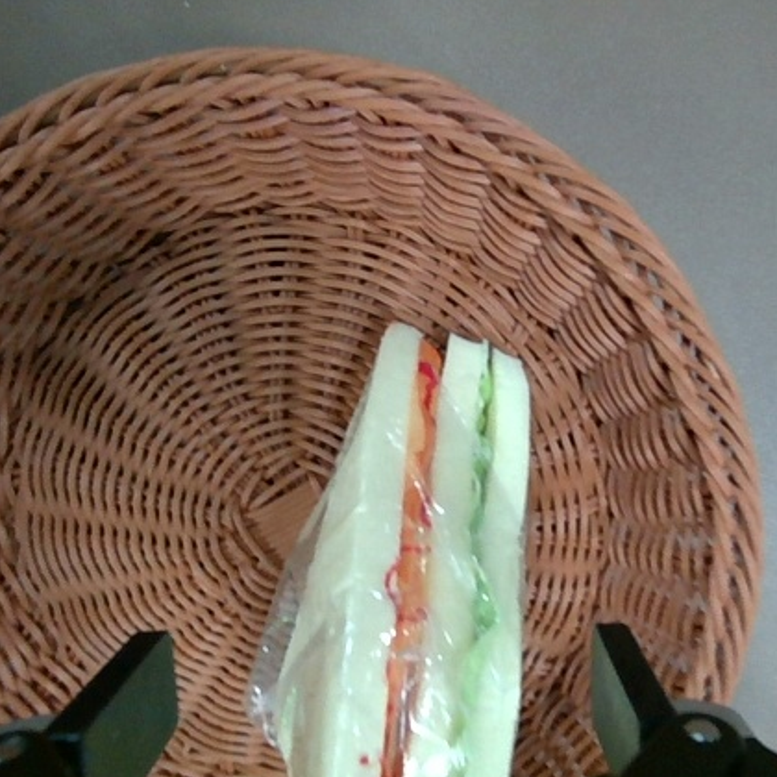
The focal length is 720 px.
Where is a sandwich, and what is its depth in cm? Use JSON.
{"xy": [398, 687], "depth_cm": 16.1}
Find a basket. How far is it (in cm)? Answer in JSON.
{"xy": [143, 289], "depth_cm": 24.5}
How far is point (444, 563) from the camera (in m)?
0.182
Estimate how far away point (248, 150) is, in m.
0.216
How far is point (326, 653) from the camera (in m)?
0.162
